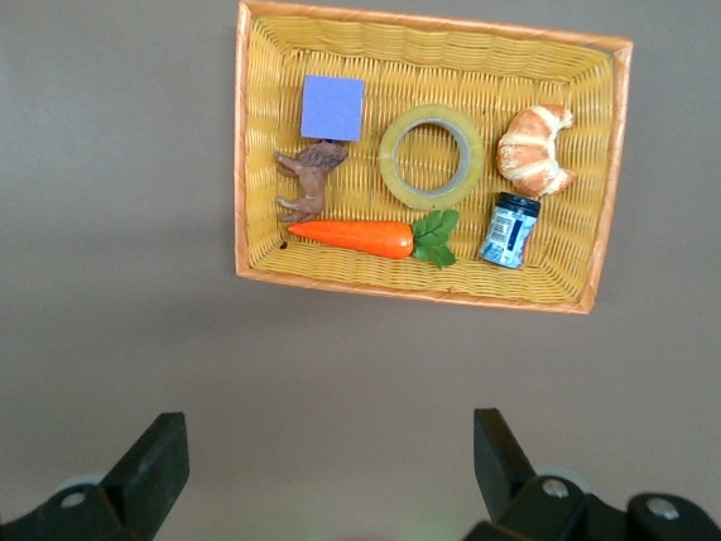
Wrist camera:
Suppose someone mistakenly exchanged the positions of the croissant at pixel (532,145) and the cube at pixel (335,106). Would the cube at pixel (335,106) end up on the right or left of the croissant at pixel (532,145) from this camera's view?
right
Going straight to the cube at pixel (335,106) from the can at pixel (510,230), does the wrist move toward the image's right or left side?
left
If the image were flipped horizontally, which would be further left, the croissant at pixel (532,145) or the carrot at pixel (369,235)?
the croissant
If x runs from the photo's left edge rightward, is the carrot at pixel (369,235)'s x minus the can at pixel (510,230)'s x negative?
yes
